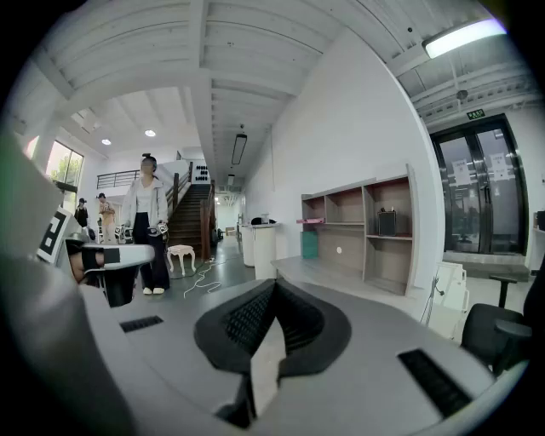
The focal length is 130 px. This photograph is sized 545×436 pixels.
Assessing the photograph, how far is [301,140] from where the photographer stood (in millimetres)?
1374

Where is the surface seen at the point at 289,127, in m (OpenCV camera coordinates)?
(0.188, -1.255, 1.595)

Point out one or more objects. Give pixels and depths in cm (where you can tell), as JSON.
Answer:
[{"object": "person", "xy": [149, 222]}, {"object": "teal box", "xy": [308, 246], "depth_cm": 116.4}, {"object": "stairs", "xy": [192, 217], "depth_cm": 355.6}, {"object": "bench", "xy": [341, 275], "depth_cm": 74.0}]

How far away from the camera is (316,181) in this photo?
1.193 metres

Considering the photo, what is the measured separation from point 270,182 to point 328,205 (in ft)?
5.314

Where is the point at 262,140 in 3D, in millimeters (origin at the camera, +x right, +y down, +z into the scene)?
(-314, -1731, 2689)

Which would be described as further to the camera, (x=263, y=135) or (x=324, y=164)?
(x=263, y=135)

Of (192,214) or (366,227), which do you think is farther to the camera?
(192,214)

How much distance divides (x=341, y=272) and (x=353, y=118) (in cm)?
110.7

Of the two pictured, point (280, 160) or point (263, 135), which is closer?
point (280, 160)

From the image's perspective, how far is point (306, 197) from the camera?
1.204 meters

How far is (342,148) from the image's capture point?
2.850ft

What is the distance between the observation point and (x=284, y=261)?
111.6 centimetres

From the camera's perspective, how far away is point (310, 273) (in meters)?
0.826

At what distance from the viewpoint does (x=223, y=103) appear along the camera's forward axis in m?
1.536

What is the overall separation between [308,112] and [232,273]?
2.401m

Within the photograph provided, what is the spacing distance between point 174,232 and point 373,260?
4.069 metres

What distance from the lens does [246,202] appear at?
4.193 m
